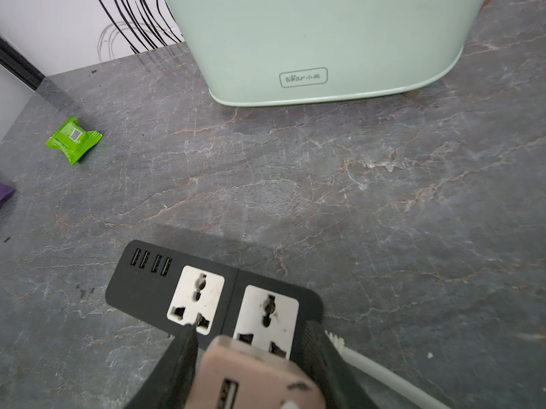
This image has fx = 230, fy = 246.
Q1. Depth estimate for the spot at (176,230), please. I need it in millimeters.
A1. 209

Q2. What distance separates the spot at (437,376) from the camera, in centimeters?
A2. 13.5

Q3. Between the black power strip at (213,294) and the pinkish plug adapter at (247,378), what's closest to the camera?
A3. pinkish plug adapter

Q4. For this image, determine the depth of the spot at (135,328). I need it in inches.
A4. 7.0

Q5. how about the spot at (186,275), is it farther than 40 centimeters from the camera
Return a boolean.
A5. False

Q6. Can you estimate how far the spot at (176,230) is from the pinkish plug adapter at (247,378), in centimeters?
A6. 16.5

